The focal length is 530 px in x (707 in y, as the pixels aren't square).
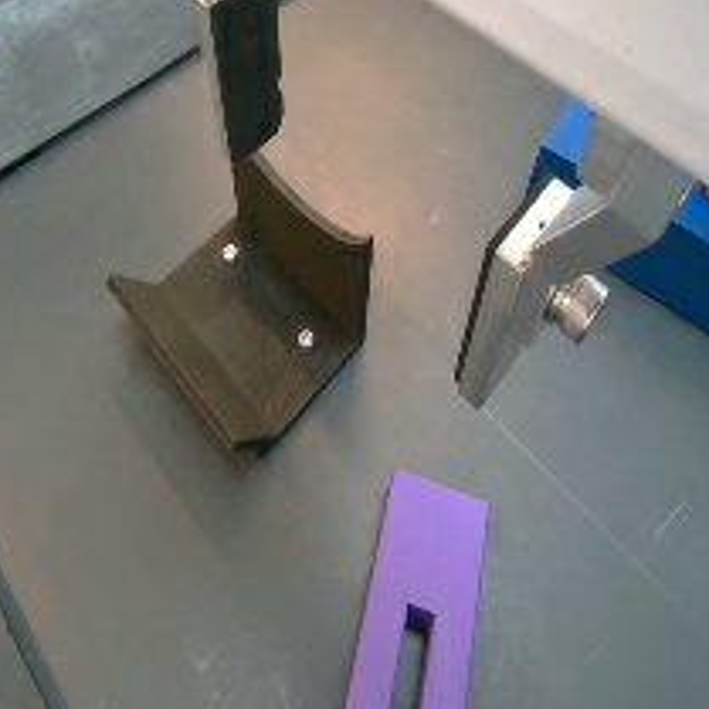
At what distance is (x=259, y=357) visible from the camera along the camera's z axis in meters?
0.327

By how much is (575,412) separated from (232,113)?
25.5 centimetres

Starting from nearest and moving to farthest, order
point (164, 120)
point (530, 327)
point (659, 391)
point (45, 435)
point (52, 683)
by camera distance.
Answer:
point (530, 327), point (52, 683), point (45, 435), point (659, 391), point (164, 120)

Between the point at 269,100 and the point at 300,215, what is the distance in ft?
0.478

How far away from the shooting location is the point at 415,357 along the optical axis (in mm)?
341

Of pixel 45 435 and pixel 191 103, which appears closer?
pixel 45 435

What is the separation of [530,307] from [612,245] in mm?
23

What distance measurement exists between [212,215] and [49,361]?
133 millimetres

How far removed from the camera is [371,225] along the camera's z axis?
0.388m

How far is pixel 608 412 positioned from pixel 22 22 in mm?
470

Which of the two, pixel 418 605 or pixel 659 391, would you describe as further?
pixel 659 391

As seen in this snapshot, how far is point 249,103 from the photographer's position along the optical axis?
0.534 ft

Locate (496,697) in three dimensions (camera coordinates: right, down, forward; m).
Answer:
(0.069, 0.124, 0.261)

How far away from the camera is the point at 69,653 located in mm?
256

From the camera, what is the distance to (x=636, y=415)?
0.331 m

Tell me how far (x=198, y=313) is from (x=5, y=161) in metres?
0.194

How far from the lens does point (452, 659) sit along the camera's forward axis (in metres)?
0.248

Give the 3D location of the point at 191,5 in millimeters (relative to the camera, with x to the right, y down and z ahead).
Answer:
(-145, -233, 456)

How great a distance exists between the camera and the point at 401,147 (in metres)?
0.425

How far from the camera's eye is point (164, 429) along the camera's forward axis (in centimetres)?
31.0

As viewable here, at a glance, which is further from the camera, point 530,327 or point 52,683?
point 52,683

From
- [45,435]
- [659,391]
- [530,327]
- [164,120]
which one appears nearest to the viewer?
[530,327]

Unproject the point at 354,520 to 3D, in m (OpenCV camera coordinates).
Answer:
(0.000, 0.069, 0.294)
